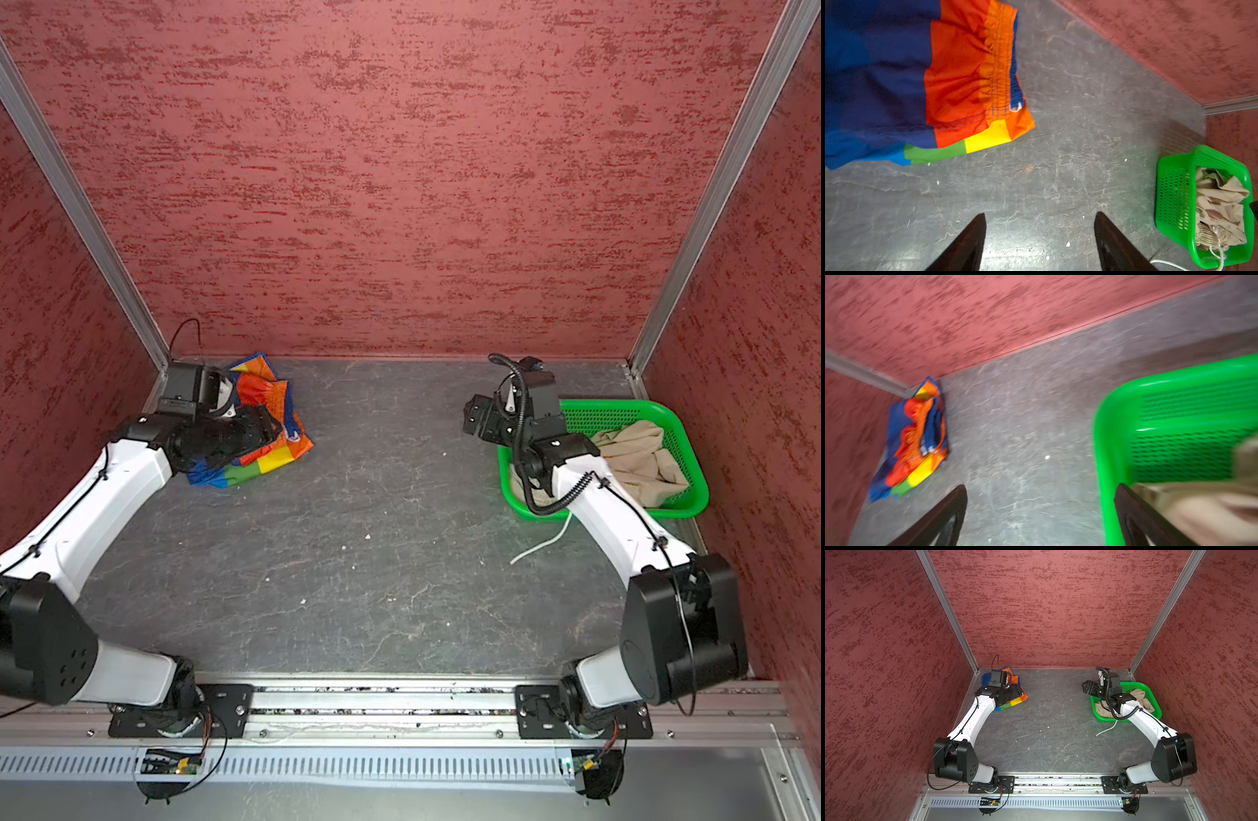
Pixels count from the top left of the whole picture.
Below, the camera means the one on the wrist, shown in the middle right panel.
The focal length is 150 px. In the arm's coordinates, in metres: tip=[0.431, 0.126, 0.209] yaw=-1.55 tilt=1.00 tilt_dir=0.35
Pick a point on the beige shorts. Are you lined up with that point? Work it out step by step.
Beige shorts: at (1211, 509)
Where the gripper would land if lowered straight down: (1089, 489)
Offset right in the image ≈ 0.127 m
Offset up in the image ≈ -0.017 m
Image right, in the arm's axes = (cos(yaw), sin(yaw)) = (cos(-1.55), sin(-1.55)) = (0.021, -1.000)
Image up, in the arm's axes = (-sin(yaw), cos(yaw)) = (1.000, 0.021)
Move = offset right * image right + offset up * image up = 0.127 * (0.021, -1.000) + (-0.017) * (1.000, 0.021) = (-0.014, -0.127) m
New position = tip + move = (0.431, 0.126) + (-0.014, -0.127) = (0.417, -0.001) m
Distance to move = sqrt((-0.014)^2 + (-0.127)^2) = 0.128 m
Lined up (within 0.02 m)? 0.128 >= 0.02, so no
